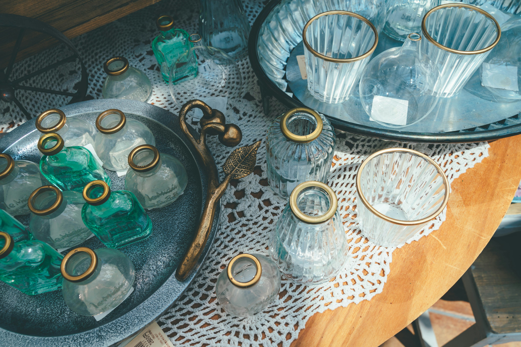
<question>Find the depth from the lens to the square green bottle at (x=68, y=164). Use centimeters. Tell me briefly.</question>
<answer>Estimated at 44.3 centimetres.</answer>
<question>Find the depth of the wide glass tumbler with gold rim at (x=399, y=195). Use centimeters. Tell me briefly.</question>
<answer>Estimated at 47.6 centimetres.</answer>
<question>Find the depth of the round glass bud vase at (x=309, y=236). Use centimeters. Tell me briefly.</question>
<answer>Estimated at 40.0 centimetres.</answer>
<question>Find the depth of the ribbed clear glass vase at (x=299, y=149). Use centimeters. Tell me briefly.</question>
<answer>Estimated at 43.6 centimetres.</answer>
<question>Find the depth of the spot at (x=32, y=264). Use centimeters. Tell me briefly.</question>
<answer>Estimated at 39.0 centimetres.</answer>
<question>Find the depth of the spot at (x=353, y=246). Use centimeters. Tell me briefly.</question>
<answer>Estimated at 46.3 centimetres.</answer>
